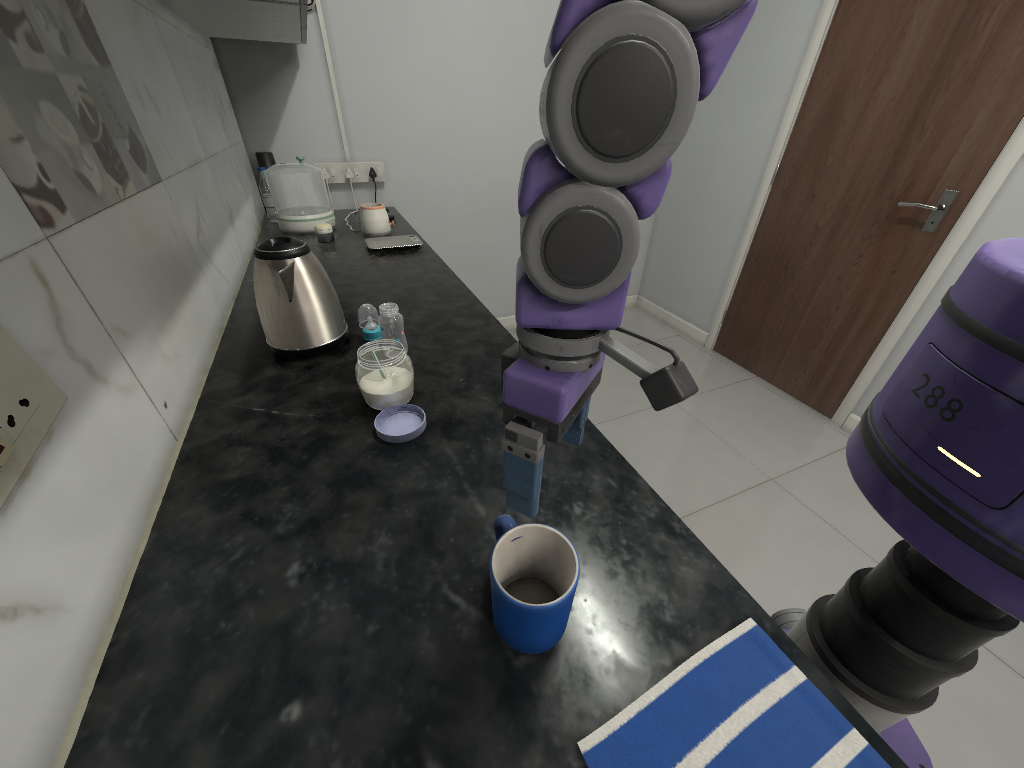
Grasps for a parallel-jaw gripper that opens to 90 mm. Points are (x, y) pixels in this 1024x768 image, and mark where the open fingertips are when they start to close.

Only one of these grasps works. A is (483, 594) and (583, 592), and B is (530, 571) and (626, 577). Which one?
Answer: A

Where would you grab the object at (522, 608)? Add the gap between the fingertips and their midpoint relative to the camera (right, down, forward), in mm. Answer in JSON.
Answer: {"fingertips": [[483, 591], [582, 590]], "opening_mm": 90, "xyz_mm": [19, 188, 350]}

